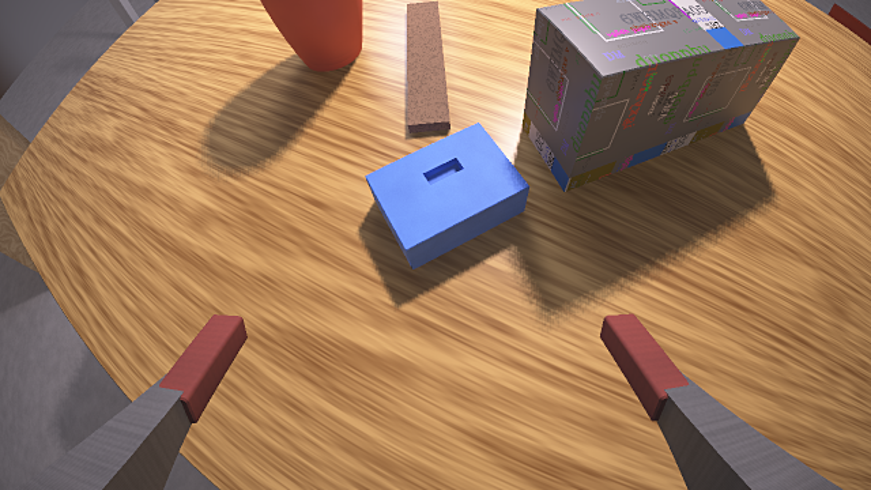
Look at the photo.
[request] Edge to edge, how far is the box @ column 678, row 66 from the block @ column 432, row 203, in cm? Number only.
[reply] 3.5
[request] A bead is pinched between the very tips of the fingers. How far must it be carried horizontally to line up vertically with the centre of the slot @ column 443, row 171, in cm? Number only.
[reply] 13.2
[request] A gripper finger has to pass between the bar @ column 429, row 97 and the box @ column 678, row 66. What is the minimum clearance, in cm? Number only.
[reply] 5.9
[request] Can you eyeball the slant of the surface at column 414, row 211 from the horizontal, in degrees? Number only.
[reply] 0
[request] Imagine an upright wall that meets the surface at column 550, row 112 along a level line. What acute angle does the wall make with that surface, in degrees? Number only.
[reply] 0
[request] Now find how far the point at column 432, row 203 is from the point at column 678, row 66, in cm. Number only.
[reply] 17.8
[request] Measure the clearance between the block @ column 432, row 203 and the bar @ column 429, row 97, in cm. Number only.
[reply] 3.0
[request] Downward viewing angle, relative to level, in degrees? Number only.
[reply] 65
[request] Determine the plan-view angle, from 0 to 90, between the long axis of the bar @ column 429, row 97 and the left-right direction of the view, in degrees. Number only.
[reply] 87
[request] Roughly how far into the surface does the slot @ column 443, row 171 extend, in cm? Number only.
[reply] 0.7
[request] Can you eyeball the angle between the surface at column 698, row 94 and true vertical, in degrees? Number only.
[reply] 0
